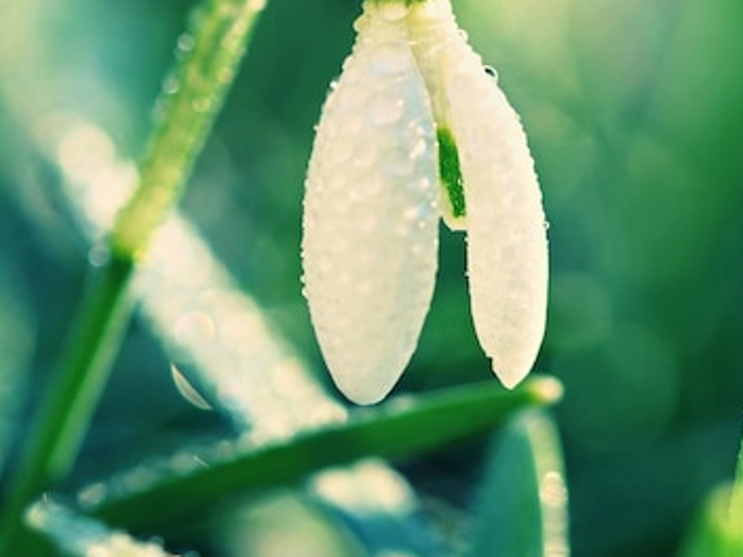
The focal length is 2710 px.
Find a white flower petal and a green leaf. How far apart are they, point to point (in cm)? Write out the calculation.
White flower petal: at (370, 209), depth ≈ 14.3 cm
Green leaf: at (307, 454), depth ≈ 16.1 cm
Difference across the image ≈ 1.4 cm
Depth difference = 16.1 - 14.3 = 1.8 cm
Straight-line distance = √(difference across the image² + depth difference²) = √(1.4² + 1.8²) = 2.3 cm
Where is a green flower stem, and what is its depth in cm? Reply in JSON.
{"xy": [121, 254], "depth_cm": 15.6}
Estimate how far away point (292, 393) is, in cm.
18.9
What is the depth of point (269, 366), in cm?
19.1
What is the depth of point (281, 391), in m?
0.189
